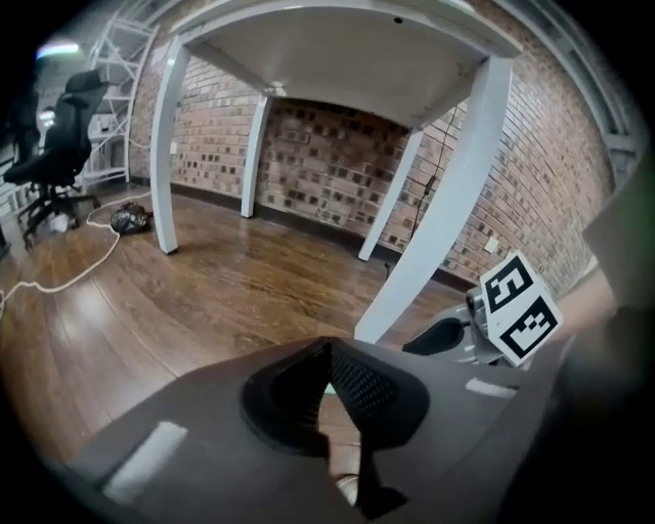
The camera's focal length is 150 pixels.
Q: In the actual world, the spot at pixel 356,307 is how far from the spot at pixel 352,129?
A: It comes to 79.4 cm.
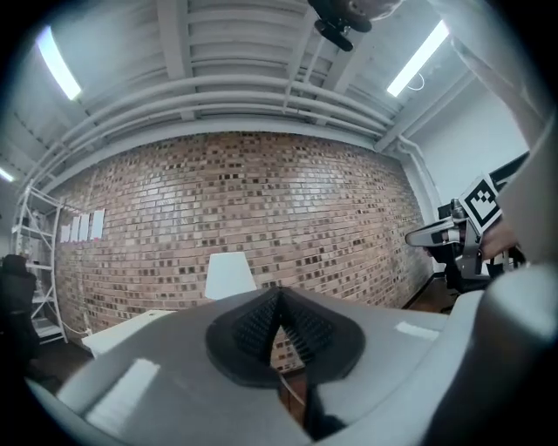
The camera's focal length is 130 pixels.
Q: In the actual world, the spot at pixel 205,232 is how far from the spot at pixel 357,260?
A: It comes to 134.4 cm.
